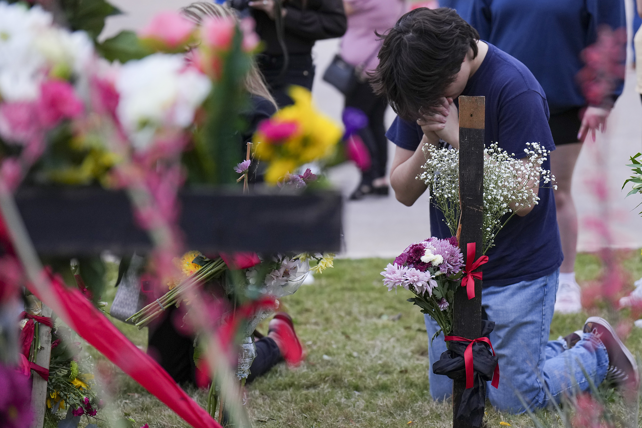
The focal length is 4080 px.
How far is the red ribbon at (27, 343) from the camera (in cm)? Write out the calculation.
Opposite edges: (33, 315), (28, 376)
Actual span ≈ 12.5 cm
Apparent span = √((33 - 28)² + (376 - 315)²) = 61 px
Depth = focal length × actual span / apparent span = 4080 × 12.5 / 61 = 836.1 cm
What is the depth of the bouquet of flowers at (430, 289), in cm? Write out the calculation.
Opposite edges: (444, 239), (444, 334)
Actual span ≈ 19.3 cm
Apparent span = 334 - 239 = 95 px
Depth = focal length × actual span / apparent span = 4080 × 19.3 / 95 = 828.9 cm
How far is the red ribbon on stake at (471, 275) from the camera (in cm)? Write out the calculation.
Opposite edges: (475, 244), (467, 296)
Actual span ≈ 10.5 cm
Apparent span = √((475 - 467)² + (296 - 244)²) = 53 px
Depth = focal length × actual span / apparent span = 4080 × 10.5 / 53 = 808.3 cm
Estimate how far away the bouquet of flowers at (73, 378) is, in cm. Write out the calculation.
Opposite edges: (64, 338), (58, 426)
Actual span ≈ 18.0 cm
Apparent span = √((64 - 58)² + (426 - 338)²) = 88 px
Depth = focal length × actual span / apparent span = 4080 × 18.0 / 88 = 834.5 cm
